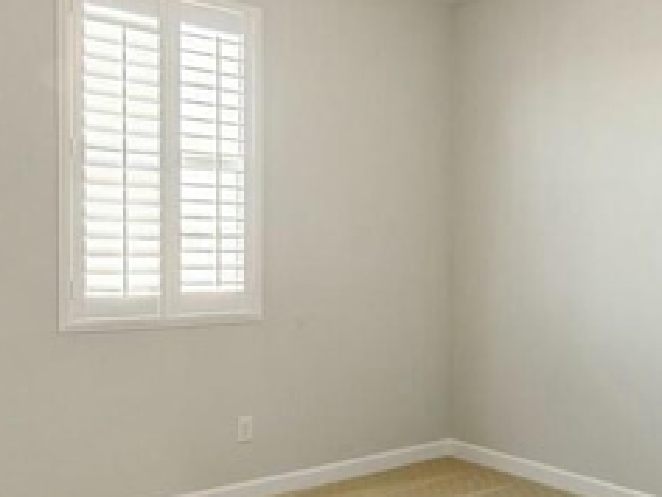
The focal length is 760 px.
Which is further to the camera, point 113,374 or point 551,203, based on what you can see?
point 551,203

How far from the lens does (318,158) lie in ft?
13.5

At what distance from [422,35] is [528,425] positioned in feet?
7.72

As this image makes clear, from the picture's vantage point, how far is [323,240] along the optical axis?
4146 mm

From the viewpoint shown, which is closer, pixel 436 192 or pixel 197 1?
pixel 197 1

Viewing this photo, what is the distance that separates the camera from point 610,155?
3770mm

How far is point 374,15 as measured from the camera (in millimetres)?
4371

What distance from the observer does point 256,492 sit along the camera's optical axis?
383 centimetres

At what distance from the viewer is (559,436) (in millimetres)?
3960

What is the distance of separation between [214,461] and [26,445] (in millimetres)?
882

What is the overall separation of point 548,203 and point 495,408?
1232mm

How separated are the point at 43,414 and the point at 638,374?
2.71 m

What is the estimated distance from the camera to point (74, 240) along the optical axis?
10.9 feet

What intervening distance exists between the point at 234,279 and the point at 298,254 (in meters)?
0.41

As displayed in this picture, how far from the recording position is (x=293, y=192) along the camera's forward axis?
4.03 meters

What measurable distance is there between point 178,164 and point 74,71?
572 mm

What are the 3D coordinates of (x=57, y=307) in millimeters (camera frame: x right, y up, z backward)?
(-1131, -259, -3296)

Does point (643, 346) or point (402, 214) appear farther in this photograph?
point (402, 214)

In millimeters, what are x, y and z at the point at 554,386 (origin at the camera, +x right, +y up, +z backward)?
(1214, -749, -4003)

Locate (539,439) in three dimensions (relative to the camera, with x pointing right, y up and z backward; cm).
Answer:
(116, -106, -408)

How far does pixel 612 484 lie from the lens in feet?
12.0
